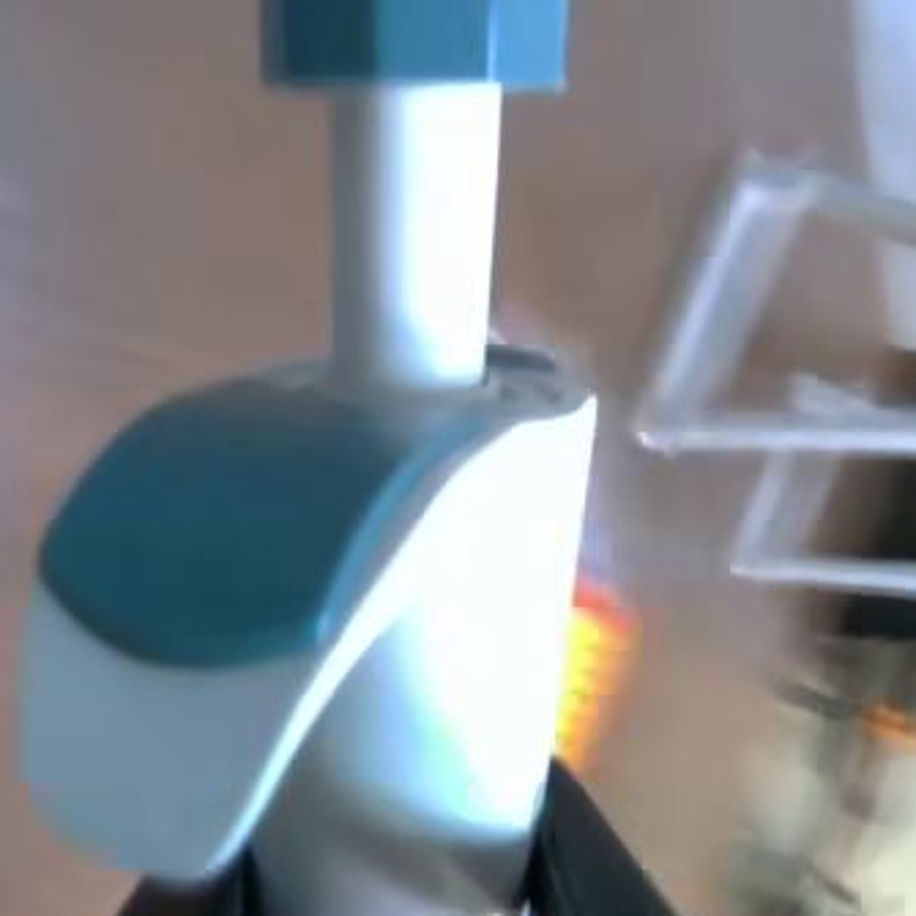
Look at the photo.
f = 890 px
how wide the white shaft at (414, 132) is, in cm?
1.1 cm
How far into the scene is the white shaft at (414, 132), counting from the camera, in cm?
About 5.9 cm.
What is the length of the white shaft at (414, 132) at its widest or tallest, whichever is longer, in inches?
0.8 in.
